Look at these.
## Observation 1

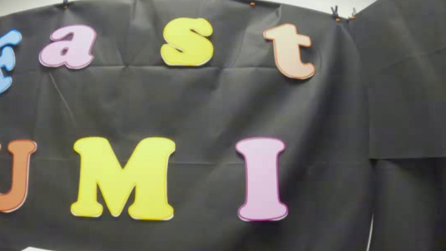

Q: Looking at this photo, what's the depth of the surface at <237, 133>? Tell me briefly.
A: 90.3 cm, roughly.
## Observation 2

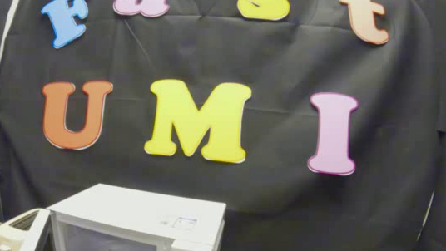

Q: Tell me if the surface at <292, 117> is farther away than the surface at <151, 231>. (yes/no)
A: Yes
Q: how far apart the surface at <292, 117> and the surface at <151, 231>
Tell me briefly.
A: 61.1 cm
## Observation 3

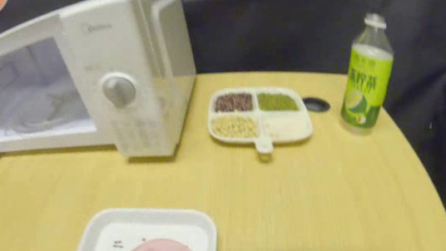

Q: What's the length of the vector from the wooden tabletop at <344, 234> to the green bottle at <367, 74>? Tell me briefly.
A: ~23.6 cm
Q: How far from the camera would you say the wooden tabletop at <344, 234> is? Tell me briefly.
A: Roughly 24.9 cm from the viewpoint.
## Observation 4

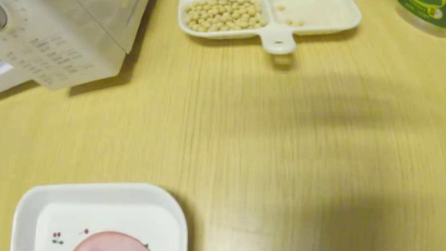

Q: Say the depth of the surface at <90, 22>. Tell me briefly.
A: Roughly 15.8 cm.
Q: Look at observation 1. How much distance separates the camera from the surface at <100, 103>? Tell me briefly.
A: Approximately 86.1 cm.
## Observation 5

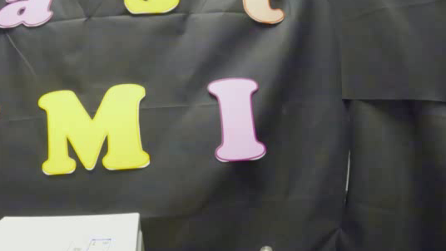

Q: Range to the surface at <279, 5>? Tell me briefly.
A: About 94.7 cm.
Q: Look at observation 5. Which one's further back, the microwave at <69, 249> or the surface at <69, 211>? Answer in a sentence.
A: I think the surface at <69, 211>.
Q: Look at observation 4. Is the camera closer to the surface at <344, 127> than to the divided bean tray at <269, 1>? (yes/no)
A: Yes
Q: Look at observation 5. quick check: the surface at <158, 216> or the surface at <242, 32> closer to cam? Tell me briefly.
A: the surface at <158, 216>
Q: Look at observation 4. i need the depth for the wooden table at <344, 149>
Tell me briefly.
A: Somewhere near 15.3 cm.
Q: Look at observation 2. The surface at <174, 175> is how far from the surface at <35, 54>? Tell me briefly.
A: 78.7 cm or so.
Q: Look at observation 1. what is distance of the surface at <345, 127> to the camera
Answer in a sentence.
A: Its depth is about 94.3 cm.
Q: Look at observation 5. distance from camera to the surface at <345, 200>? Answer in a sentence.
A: That's 96.5 cm.
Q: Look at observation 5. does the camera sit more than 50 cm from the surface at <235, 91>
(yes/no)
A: Yes
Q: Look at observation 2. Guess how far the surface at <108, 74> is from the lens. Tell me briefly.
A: About 91.6 cm.
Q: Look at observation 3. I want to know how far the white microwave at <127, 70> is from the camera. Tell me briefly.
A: Around 26.7 cm.
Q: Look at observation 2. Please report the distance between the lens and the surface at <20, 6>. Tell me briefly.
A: 79.1 cm, roughly.
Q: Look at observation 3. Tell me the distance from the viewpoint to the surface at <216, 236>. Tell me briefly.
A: Looks like 24.0 cm.
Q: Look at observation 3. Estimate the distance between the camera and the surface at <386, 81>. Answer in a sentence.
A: I'd estimate 32.7 cm.
